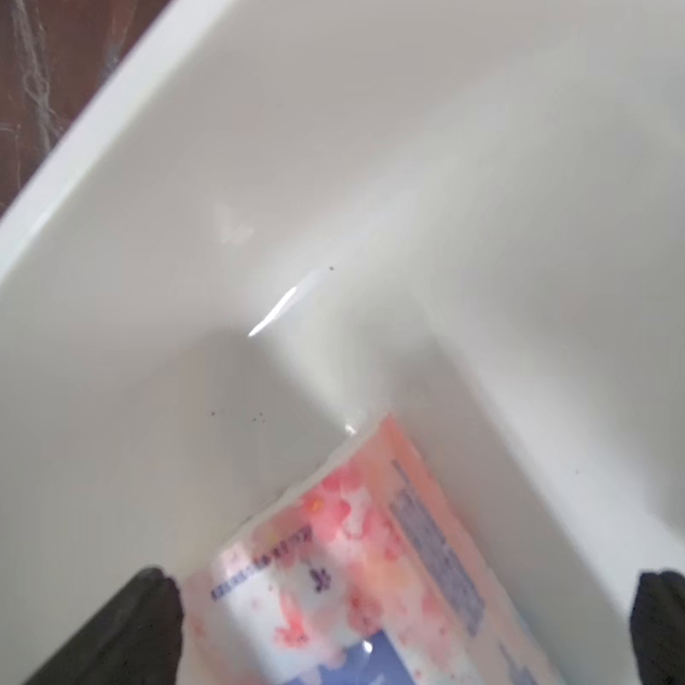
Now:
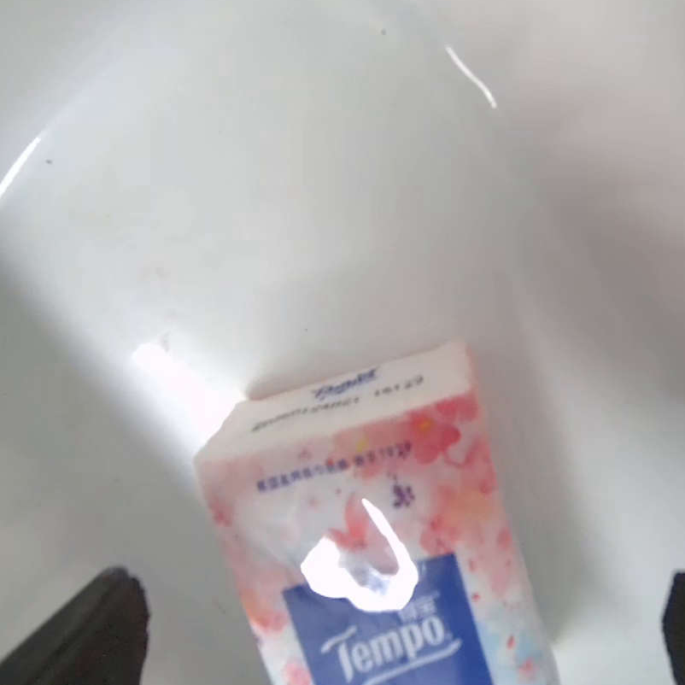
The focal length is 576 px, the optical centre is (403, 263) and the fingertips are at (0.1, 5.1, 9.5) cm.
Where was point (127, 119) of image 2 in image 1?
[410, 234]
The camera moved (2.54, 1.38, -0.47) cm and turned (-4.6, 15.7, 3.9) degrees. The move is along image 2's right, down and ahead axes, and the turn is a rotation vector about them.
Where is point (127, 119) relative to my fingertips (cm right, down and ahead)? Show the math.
Match in image 1: (410, 234)
Lens distortion: small
With the camera's turn undone = (410, 234) rotated by (4.6, -15.7, -3.9) degrees = (244, 190)
Parallax in x = 244 - 127 = 117 px
Pixels from centre = 244 - 403 = -159 px
Depth = (focal length · move right - pixels from centre · move ahead) / parallax = (576 · 2.54 - (-159) · (-0.47)) / 117 = (1463.04 - 74.73) / 117 = 1388.31 / 117 = 11.9 cm
Right of the camera ≈ -5.7 cm
Down from the camera ≈ -2.8 cm
Offset = (right, down, depth) - fingertips = (-5.7, -2.8, 11.9) - (0.1, 5.1, 9.5) = (-5.8, -7.9, 2.4) cm
Between the fingers? no
